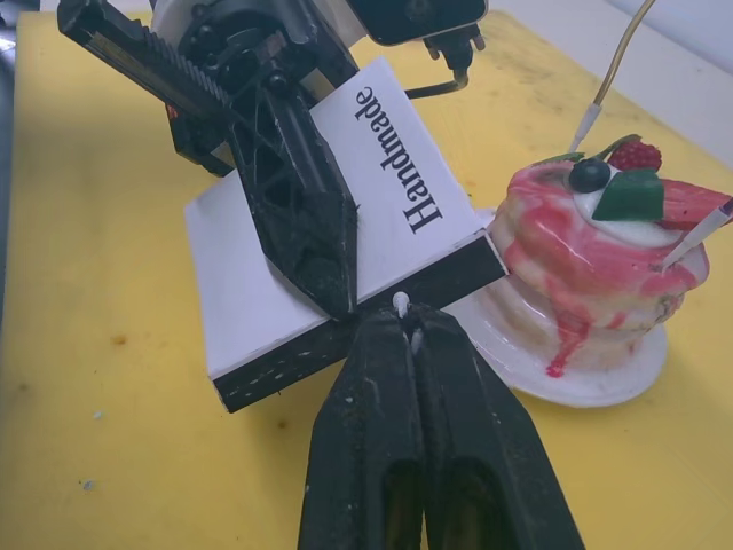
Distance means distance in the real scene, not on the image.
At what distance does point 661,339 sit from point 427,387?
196 millimetres

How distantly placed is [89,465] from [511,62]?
1.530 feet

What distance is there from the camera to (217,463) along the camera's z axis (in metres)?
0.157

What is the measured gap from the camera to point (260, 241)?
12.6cm

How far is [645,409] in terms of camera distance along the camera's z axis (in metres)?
0.199

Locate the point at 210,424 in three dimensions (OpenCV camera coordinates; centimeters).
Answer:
(-5.8, 5.6, 16.6)

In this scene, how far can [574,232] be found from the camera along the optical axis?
0.548 ft

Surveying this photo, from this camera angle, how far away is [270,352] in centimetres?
11.9

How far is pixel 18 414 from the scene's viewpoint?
159 millimetres

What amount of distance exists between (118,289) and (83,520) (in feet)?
0.313

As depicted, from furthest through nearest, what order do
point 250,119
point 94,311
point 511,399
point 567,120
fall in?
point 567,120, point 94,311, point 250,119, point 511,399

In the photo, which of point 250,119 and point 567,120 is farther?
point 567,120

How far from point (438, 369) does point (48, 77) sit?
1.178ft

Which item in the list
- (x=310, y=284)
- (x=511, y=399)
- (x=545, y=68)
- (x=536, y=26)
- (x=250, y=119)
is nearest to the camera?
(x=511, y=399)

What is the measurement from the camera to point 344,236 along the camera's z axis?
4.52 inches

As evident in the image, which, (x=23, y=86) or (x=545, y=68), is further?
(x=545, y=68)

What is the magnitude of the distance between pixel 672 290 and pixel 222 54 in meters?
0.176

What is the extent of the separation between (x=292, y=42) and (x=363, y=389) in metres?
0.107

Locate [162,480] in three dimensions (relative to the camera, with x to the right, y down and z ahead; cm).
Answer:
(-6.9, 7.1, 15.1)

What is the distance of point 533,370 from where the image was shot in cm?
18.8

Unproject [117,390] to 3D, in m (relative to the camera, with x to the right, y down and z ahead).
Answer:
(-0.095, 0.045, 0.169)

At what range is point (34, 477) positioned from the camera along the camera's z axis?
146 millimetres

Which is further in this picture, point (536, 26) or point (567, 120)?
point (536, 26)
